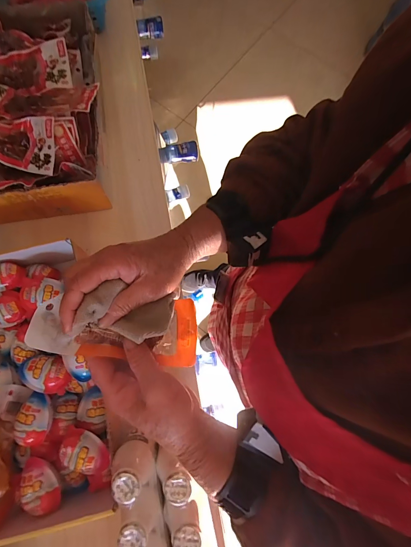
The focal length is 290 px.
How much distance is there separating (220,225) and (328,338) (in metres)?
0.158

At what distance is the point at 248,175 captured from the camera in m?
0.327

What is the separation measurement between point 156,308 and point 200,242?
85mm

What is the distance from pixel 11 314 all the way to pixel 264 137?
0.420m

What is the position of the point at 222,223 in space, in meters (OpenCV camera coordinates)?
(0.016, -0.057, 0.318)

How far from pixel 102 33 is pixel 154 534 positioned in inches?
34.41

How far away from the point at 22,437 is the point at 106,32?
2.528 ft

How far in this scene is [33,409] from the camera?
14.68 inches

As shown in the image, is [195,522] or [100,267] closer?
[100,267]

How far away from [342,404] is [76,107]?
49.5 cm

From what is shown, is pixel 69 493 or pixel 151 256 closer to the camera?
pixel 151 256

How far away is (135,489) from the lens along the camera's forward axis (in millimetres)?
313

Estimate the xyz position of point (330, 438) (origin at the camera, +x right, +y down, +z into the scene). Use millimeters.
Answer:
(82, 109, 204)

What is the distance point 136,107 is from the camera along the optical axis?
0.610 meters

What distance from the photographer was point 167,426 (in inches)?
10.52

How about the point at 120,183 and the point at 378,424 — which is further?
the point at 120,183

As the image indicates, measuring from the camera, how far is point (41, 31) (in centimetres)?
49.8

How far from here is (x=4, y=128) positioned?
413 millimetres

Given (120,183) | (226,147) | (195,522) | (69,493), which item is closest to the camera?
(195,522)

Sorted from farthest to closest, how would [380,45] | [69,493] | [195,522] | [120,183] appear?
[120,183]
[69,493]
[195,522]
[380,45]

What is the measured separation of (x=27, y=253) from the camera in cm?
41.1

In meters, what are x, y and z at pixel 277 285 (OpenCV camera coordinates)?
(0.059, 0.009, 0.251)

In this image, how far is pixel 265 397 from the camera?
0.249 meters
